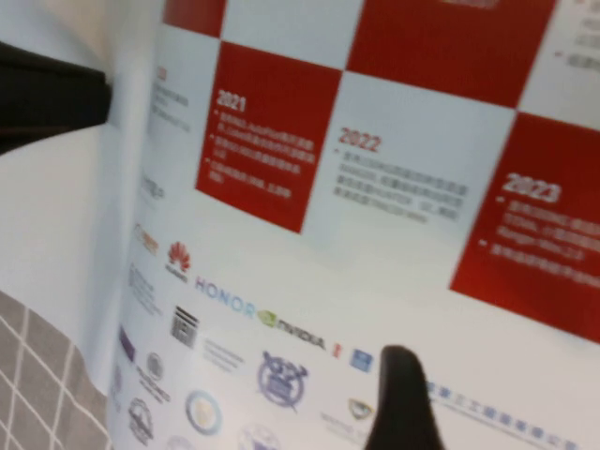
[request] Next, the distance between the surface at 240,125 and the page at 356,187. Report lengths in mm. Roughly is fine.
[reply] 51
[request] The surface at 114,337 or the surface at 240,125: which one is farther away from the camera?
[reply] surface at 114,337
[request] Tell me how far into the scene the page at 356,187 sits, measured from the camera. Report lengths in mm. Roughly is fine.
[reply] 184
[request] quick q: the surface at 453,187 under 90 mm from the cam? (yes/no)
[reply] No
[request] Estimate how far from the lens the surface at 472,272 is. Report lengths in mm. Roughly is fine.
[reply] 170
[request] Check: the surface at 451,284 nearer than 100 mm to camera? (yes/no)
[reply] No
[request] what depth is the surface at 383,223 at
Report lengths in mm. Roughly is fine.
[reply] 182
